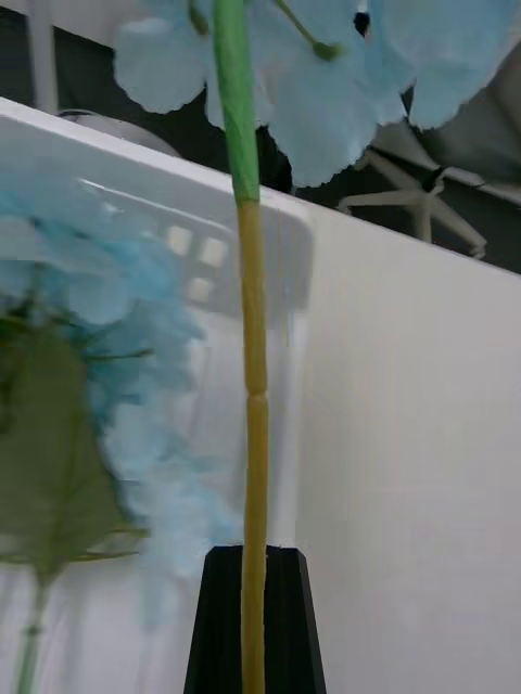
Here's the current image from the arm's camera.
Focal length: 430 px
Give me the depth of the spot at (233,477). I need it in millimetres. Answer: 290 millimetres.
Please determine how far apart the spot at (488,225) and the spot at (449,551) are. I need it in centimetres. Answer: 201.4 centimetres.
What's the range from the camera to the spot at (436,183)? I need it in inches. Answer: 66.9 inches.
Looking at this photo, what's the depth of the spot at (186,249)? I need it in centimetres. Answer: 29.8 centimetres.
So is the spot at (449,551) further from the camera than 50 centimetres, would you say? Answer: No.
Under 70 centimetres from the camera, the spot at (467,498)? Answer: Yes.
